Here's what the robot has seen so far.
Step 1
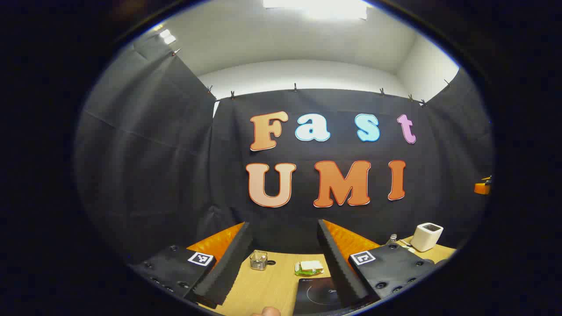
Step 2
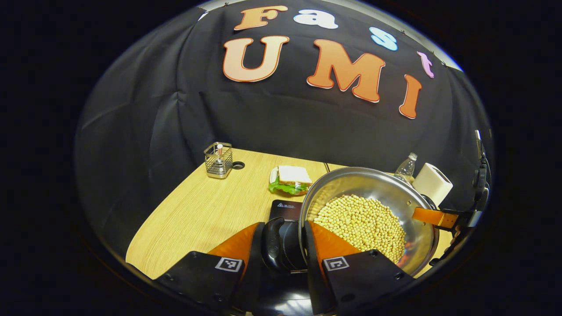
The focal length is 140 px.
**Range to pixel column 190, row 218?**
Roughly 26.2 centimeters.

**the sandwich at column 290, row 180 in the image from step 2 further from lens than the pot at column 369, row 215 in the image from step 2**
Yes.

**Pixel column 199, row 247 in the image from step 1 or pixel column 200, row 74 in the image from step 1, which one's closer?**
Pixel column 199, row 247 in the image from step 1.

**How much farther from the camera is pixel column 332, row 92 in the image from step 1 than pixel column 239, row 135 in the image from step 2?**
29.3 centimeters.

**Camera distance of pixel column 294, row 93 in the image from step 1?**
Roughly 105.6 centimeters.

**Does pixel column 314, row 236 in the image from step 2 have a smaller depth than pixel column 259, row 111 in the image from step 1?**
Yes.

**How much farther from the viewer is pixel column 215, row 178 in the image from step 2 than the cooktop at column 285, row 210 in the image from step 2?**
Roughly 12.5 centimeters.

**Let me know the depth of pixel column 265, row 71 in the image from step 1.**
Roughly 210.8 centimeters.

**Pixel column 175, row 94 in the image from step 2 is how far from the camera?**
Roughly 50.9 centimeters.

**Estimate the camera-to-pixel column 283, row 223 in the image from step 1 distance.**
Roughly 78.7 centimeters.

